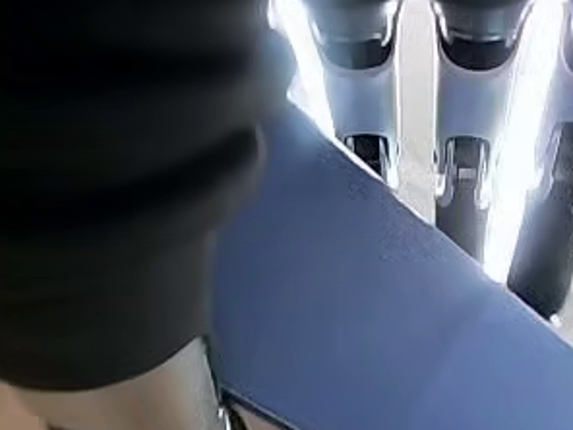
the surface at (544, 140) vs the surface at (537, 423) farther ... The surface at (544, 140).
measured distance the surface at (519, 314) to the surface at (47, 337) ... 100 millimeters.
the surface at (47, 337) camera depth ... 65 millimeters.
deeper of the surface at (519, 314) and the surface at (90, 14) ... The surface at (519, 314).
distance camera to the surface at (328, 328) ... 119 millimeters.
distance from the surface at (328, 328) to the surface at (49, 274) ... 69 millimeters.
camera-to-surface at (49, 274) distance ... 59 millimeters.
